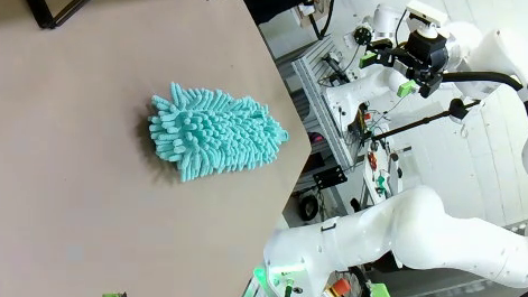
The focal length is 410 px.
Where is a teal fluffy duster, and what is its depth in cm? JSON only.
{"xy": [206, 131], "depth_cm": 49.6}
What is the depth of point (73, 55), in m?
0.382
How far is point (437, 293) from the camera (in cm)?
321.7
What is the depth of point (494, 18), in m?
2.192
